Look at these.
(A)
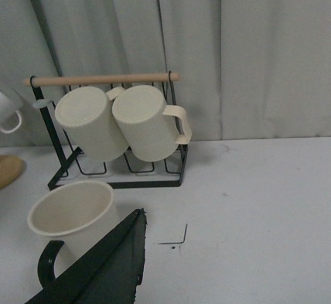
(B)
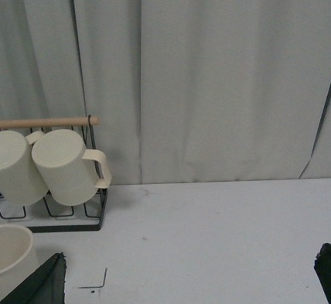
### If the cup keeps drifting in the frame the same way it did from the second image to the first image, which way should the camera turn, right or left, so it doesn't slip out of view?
right

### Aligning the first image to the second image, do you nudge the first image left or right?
left

